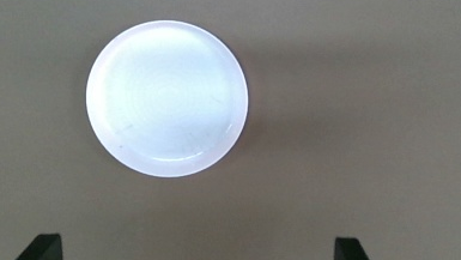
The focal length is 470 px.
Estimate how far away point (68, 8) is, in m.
0.522
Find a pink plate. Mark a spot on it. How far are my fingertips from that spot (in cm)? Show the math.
Where the fingertips would meet: pixel (202, 248), depth ≈ 16.4 cm
Pink plate: pixel (167, 98), depth ≈ 54.3 cm
Forward = object depth - fingertip depth = 54.3 - 16.4 = 37.9 cm
Right of the fingertips ≈ -6.6 cm
Down from the fingertips ≈ -3.7 cm
Straight-line distance = √(forward² + right² + down²) = √(37.9² + (-6.6)² + (-3.7)²) = 38.6 cm
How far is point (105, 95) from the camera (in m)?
0.538
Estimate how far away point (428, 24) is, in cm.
53.4
